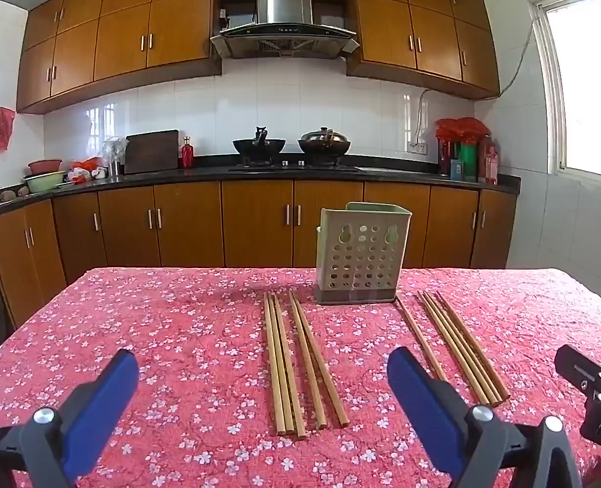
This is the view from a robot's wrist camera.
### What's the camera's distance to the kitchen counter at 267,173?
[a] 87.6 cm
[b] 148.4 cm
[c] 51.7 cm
b

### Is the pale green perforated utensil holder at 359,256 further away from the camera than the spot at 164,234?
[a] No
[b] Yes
a

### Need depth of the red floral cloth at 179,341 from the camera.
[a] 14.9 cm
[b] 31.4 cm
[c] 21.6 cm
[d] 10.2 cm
b

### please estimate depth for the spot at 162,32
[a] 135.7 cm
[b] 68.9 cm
a

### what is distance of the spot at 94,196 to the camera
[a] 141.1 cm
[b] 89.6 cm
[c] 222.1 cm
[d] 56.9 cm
a

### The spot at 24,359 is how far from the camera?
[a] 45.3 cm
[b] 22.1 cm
b

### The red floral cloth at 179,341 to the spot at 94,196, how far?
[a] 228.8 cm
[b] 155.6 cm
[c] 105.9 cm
b

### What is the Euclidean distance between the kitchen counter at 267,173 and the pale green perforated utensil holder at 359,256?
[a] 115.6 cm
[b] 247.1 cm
a

